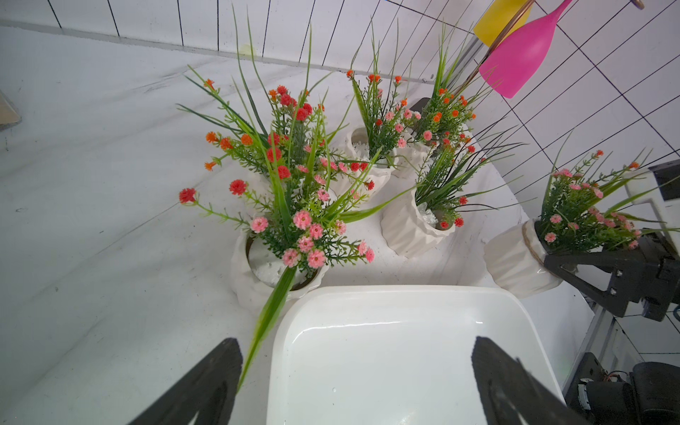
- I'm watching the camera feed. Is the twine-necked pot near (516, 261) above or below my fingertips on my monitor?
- Above
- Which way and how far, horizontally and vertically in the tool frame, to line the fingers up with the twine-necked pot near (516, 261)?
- Right: 22.5 centimetres; down: 11.3 centimetres
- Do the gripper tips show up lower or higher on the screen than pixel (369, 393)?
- Higher
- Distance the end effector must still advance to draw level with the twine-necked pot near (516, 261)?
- Approx. 20.1 centimetres
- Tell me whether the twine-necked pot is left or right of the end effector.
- Right
